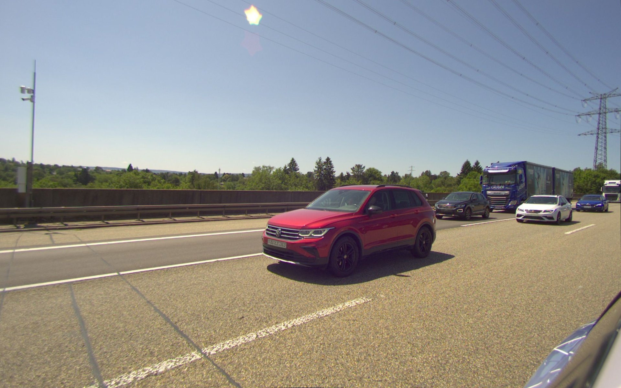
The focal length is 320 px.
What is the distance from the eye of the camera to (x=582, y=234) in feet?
38.0

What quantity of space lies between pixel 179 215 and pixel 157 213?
1.04m

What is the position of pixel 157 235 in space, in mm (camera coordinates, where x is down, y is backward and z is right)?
(1402, -10388, -4827)

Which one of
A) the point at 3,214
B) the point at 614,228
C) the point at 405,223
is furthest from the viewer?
the point at 614,228

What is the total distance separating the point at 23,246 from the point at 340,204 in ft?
27.0

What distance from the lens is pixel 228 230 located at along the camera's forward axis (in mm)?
11680

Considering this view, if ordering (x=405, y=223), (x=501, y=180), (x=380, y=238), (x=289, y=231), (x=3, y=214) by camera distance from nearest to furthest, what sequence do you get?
(x=289, y=231)
(x=380, y=238)
(x=405, y=223)
(x=3, y=214)
(x=501, y=180)

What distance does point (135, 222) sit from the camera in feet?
43.6

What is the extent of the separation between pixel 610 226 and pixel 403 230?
529 inches

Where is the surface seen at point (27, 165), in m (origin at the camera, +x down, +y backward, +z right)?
(-0.90, -11.92, -10.35)

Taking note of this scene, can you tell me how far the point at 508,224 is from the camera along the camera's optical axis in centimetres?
1472

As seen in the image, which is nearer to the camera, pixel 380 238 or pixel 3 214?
pixel 380 238

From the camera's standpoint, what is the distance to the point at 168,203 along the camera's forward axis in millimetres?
15654

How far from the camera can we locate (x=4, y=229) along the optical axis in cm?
1085

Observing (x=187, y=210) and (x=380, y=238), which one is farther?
(x=187, y=210)

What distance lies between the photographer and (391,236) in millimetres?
6504

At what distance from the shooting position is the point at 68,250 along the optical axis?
788 cm

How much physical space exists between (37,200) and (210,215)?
6942 mm

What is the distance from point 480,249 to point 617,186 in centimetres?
7165

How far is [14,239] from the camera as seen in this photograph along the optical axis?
30.6 ft

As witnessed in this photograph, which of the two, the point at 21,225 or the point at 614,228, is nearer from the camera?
the point at 21,225

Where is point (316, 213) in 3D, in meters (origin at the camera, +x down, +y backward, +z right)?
(0.42, -5.98, 0.18)

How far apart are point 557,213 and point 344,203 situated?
13.3 meters
